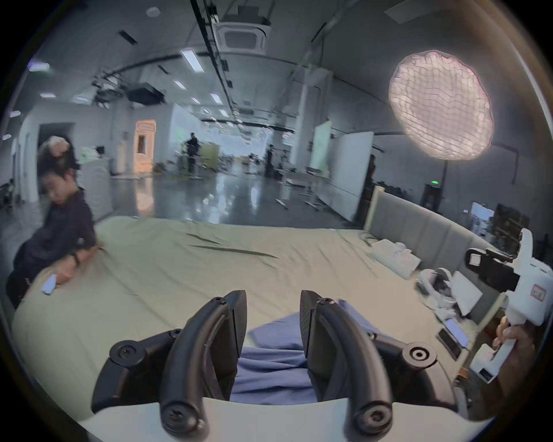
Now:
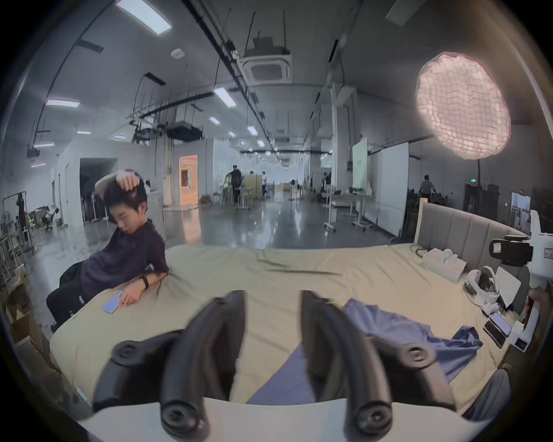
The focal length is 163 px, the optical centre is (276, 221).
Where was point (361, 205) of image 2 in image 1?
[316, 186]
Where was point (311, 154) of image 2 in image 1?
[274, 130]
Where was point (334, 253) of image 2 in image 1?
[274, 232]
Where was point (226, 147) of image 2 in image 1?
[186, 113]
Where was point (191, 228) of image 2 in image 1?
[143, 197]
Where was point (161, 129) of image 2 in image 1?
[122, 91]
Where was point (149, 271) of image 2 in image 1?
[80, 246]
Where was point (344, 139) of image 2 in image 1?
[309, 120]
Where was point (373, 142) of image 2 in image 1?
[338, 127]
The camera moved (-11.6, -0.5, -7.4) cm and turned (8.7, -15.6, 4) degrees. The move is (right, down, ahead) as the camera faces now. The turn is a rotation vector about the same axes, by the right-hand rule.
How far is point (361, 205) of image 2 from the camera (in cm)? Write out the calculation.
Same point in image 1: (316, 186)
Lens distortion: too large to triangulate
Depth by eye: about 353.1 cm
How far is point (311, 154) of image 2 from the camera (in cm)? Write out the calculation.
Same point in image 1: (274, 130)
Lens distortion: too large to triangulate
Depth by eye: about 668.1 cm
